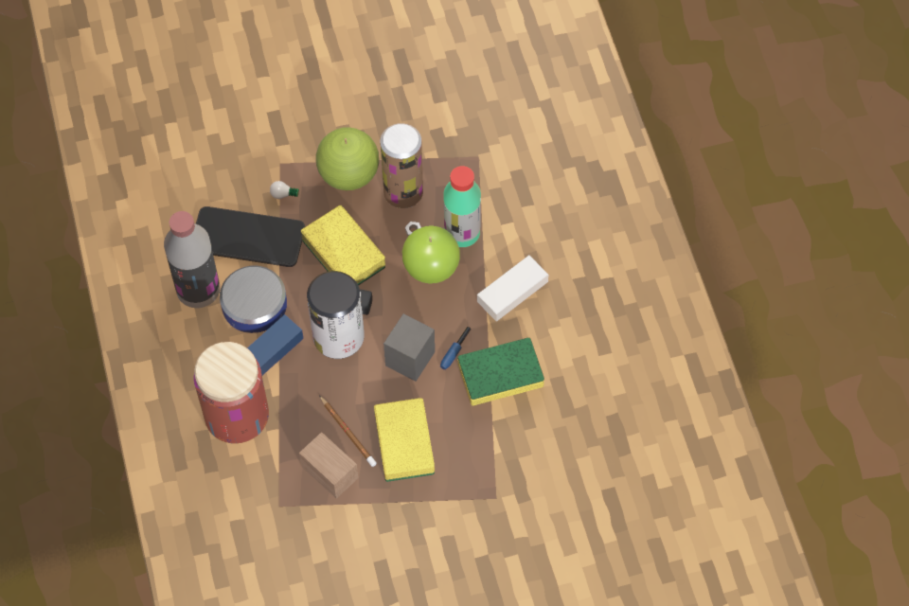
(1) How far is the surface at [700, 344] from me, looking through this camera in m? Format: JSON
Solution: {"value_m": 2.53}
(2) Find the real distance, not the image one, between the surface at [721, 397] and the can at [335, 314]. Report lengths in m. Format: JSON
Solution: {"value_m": 0.50}
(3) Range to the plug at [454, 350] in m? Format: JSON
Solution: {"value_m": 2.51}
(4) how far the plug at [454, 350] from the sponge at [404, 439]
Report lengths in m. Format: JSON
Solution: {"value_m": 0.14}
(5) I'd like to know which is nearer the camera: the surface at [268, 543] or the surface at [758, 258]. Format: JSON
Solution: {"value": "surface at [268, 543]"}
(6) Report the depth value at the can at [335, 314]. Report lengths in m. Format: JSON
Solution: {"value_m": 2.42}
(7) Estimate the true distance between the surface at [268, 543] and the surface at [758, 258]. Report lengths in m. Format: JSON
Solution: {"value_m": 1.43}
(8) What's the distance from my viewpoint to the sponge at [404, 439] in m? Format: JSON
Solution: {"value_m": 2.44}
